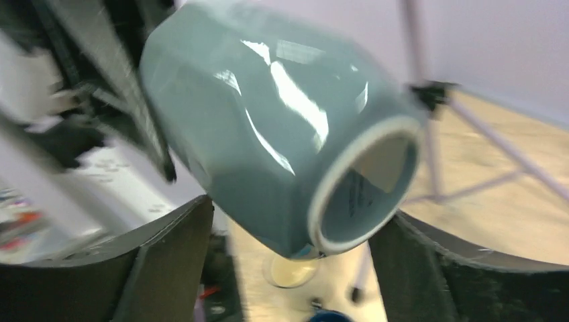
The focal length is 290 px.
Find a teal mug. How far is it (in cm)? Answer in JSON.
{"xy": [293, 124], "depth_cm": 7.9}
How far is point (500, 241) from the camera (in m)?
0.45
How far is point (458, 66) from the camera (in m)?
0.78
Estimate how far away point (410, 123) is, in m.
0.08
